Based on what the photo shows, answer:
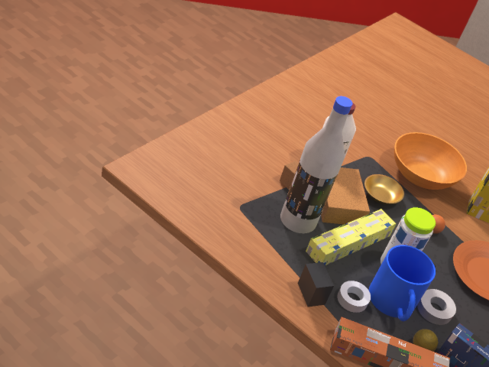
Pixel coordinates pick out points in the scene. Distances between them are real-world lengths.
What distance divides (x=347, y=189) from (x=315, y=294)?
28.9cm

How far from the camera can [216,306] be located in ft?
7.804

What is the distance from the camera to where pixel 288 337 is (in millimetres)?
2351

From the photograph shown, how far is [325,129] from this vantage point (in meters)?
1.255

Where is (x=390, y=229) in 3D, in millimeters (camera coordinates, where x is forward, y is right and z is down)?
(1417, 294, 93)

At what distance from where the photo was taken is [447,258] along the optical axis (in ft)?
4.693

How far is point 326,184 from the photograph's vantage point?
1.307 metres

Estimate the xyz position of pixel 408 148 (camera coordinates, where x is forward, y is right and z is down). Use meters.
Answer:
(1.635, 0.381, -0.081)

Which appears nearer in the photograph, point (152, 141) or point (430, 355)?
point (430, 355)

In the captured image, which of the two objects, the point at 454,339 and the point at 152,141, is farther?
the point at 152,141

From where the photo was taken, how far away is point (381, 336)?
1199 millimetres

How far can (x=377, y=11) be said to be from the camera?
3.991 meters

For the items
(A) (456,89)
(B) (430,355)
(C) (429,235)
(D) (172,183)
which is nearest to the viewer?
(B) (430,355)

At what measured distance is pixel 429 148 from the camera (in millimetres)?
1644

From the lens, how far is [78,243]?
2448 millimetres

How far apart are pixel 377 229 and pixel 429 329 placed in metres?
0.235

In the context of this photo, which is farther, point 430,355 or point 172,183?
point 172,183

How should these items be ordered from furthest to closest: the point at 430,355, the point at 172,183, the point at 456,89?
the point at 456,89 → the point at 172,183 → the point at 430,355

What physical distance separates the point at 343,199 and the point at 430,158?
333 millimetres

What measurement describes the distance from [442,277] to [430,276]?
0.133m

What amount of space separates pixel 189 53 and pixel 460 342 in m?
2.517

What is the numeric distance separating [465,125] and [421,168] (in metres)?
0.263

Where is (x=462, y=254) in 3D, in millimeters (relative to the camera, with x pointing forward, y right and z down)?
(1431, 444, 145)
